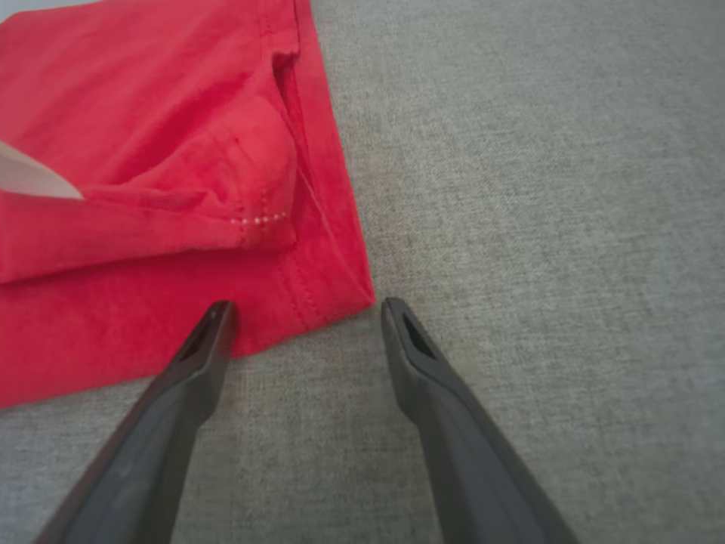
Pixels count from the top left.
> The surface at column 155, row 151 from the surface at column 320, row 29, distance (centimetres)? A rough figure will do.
It's about 9 centimetres.
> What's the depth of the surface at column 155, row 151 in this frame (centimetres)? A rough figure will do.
Looks like 12 centimetres.
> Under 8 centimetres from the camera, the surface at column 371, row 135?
Nope
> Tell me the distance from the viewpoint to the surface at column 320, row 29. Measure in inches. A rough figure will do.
It's about 6 inches away.
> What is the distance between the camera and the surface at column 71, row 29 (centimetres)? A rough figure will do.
It's roughly 17 centimetres from the lens.
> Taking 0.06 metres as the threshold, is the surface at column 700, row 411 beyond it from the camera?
Yep
